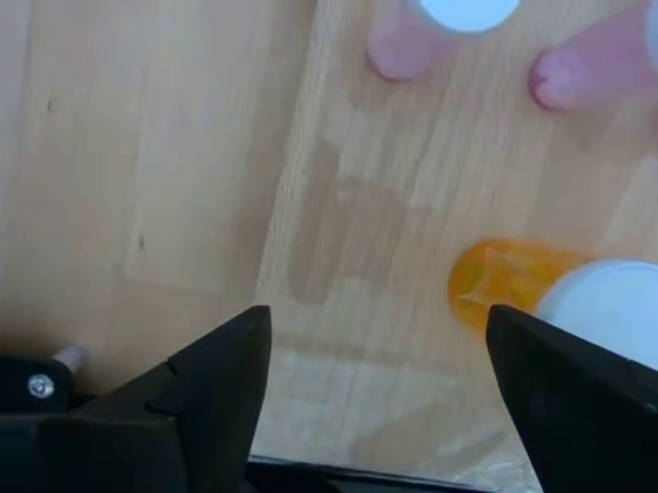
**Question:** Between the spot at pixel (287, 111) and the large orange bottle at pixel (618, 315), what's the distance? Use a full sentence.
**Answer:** The distance separating the spot at pixel (287, 111) and the large orange bottle at pixel (618, 315) is roughly 148mm.

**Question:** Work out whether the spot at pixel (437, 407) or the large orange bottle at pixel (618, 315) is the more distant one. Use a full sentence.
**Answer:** Between the spot at pixel (437, 407) and the large orange bottle at pixel (618, 315), the more distant from the lens is the spot at pixel (437, 407).

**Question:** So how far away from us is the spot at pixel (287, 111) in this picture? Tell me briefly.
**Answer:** The spot at pixel (287, 111) sits 197mm from the camera.

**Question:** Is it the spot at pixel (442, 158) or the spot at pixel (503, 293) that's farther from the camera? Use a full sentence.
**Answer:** Seen from the camera, of the spot at pixel (442, 158) and the spot at pixel (503, 293) the further one is the spot at pixel (442, 158).

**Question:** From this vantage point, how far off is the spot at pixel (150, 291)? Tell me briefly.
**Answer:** The scene depth at the spot at pixel (150, 291) is 205mm.

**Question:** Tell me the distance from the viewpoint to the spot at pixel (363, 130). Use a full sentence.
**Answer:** The distance from the camera to the spot at pixel (363, 130) is 156mm.

